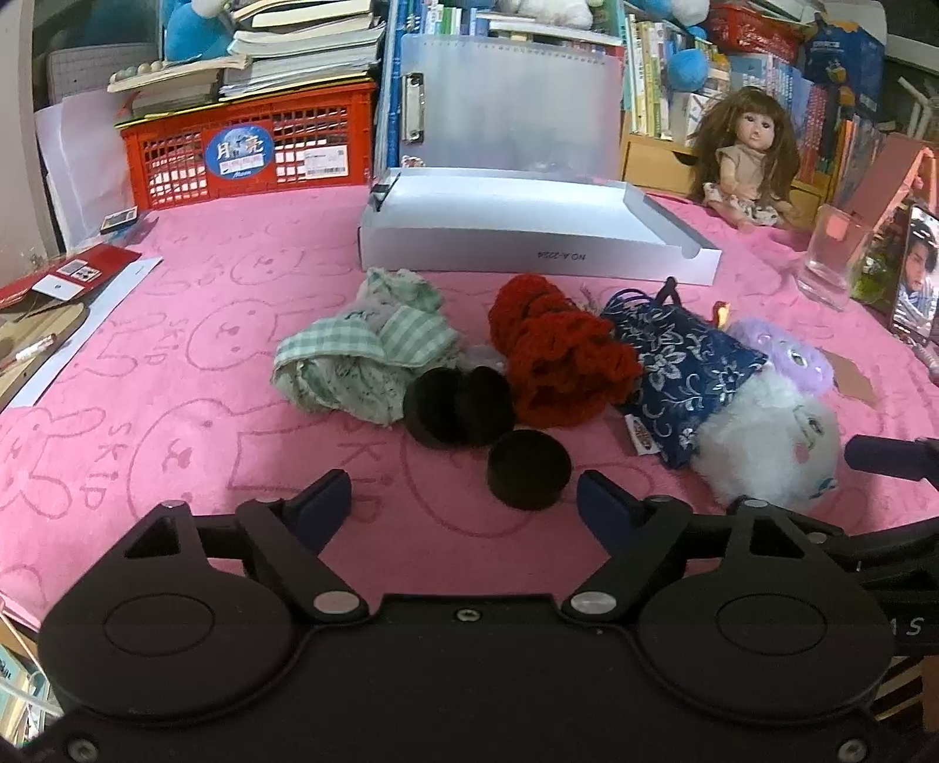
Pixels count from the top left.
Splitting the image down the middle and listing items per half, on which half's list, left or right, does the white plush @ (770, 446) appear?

right

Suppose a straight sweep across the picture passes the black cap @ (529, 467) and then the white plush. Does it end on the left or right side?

right

